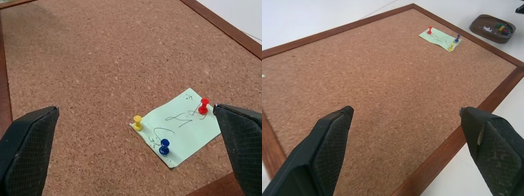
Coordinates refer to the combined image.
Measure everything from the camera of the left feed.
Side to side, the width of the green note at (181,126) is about 5 centimeters.
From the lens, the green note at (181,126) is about 19 centimeters away.
